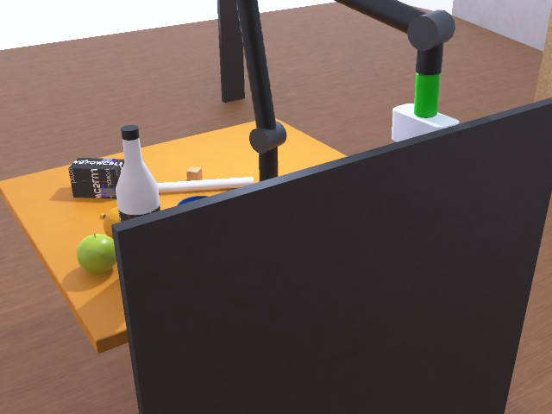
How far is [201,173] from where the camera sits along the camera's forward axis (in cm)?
163.6

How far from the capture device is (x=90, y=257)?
1228 mm

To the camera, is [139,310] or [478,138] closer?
[139,310]

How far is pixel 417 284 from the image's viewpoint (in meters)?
1.130

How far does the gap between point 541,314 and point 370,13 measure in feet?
4.840

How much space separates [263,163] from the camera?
4.688 feet

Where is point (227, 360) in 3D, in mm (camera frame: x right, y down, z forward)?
(-71, 223, 944)

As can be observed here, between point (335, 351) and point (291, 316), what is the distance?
0.141 meters

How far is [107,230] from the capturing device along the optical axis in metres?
1.339

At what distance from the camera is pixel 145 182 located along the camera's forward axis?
115.6cm

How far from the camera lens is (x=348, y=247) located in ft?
3.257

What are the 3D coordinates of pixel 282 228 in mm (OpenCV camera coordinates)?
(9, 30, 901)

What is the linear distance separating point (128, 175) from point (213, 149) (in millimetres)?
673

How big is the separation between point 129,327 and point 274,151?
676 mm

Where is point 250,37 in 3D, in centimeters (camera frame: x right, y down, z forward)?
(-5.2, -34.3, 132.1)

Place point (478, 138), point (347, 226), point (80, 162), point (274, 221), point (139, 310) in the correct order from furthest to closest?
point (80, 162) > point (478, 138) > point (347, 226) > point (274, 221) > point (139, 310)

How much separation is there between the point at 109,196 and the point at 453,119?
0.827 metres

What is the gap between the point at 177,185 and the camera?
156.3 cm

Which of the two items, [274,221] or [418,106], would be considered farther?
[418,106]

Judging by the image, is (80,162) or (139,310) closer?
(139,310)

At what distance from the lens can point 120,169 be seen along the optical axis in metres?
1.535

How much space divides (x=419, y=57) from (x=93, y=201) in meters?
0.841

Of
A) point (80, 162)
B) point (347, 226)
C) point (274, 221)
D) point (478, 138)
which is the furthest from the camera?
point (80, 162)
